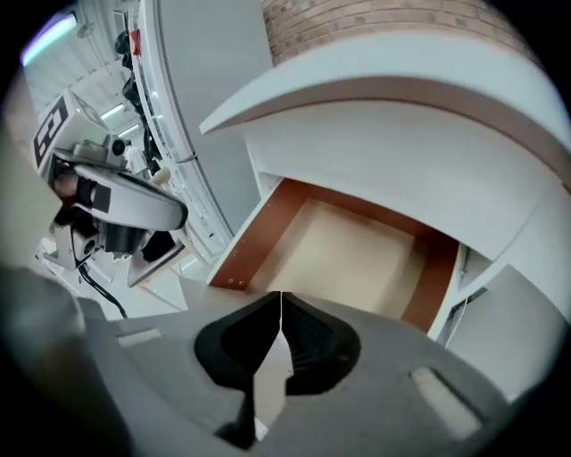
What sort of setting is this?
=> Indoors, at a white piece of furniture
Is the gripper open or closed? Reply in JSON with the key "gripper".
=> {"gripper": "closed"}
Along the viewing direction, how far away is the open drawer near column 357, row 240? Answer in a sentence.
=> I'd say 9.0 inches.
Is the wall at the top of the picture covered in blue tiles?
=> No, it's brownish brick.
